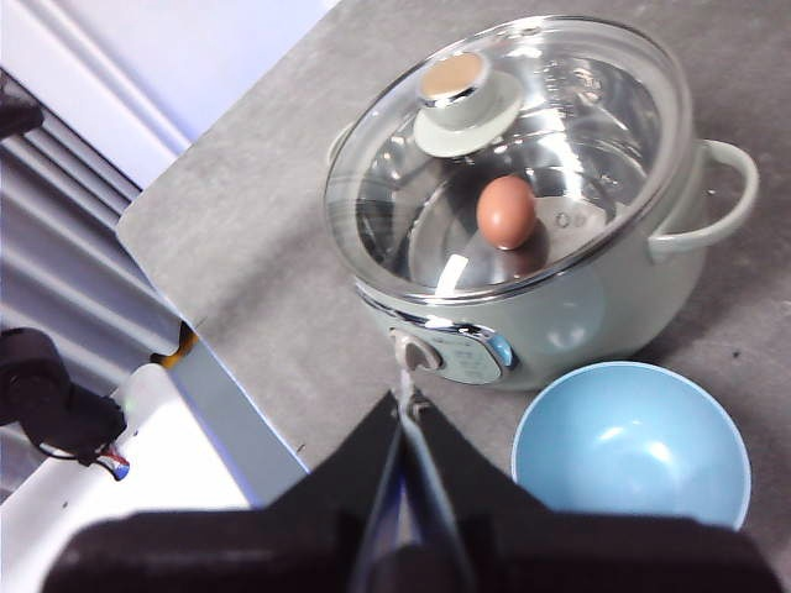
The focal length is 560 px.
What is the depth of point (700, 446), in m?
0.315
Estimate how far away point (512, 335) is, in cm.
31.9
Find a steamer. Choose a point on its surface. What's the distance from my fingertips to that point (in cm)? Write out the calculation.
Where the fingertips would meet: pixel (404, 402), depth ≈ 13.4 cm
Steamer: pixel (581, 310), depth ≈ 30.8 cm
Forward = object depth - fingertip depth = 30.8 - 13.4 = 17.4 cm
Right of the fingertips ≈ 9.7 cm
Down from the fingertips ≈ -1.7 cm
Distance = √(forward² + right² + down²) = √(17.4² + 9.7² + (-1.7)²) = 20.0 cm
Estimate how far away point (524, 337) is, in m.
0.320
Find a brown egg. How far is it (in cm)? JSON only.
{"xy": [506, 213], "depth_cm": 38.1}
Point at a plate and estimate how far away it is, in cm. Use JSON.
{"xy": [630, 447], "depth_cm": 34.2}
